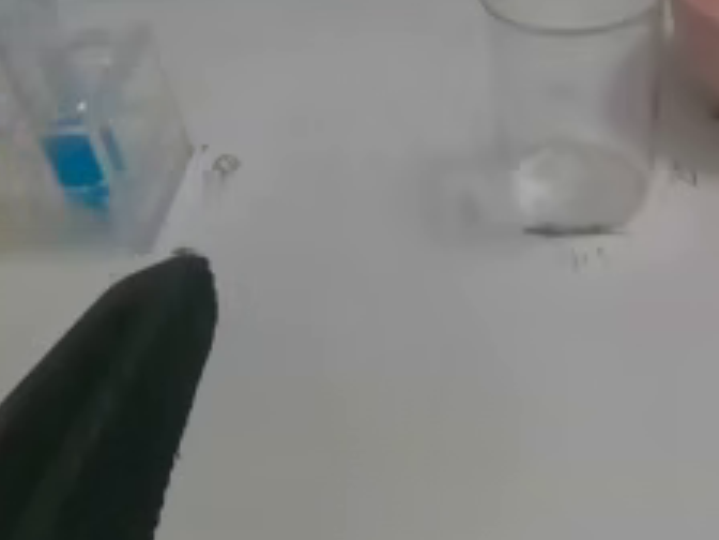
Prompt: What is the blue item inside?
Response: A clear plastic container

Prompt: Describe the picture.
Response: A blurry close-up shows a dark gripper finger over a white surface, with a clear container holding something blue at the left and a clear cylindrical vessel at the right.

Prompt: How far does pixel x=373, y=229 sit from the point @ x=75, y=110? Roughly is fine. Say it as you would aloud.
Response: fourteen centimetres

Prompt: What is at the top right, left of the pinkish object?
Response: A clear, glass-like cylindrical container

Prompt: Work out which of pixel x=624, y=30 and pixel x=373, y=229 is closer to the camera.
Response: pixel x=624, y=30

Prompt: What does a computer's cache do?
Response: It keeps frequently used data close at hand so it can be accessed faster.

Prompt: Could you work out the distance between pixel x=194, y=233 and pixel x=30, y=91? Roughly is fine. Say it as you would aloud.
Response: nine centimetres

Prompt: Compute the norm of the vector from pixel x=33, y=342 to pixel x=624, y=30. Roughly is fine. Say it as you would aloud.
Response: twenty-nine centimetres

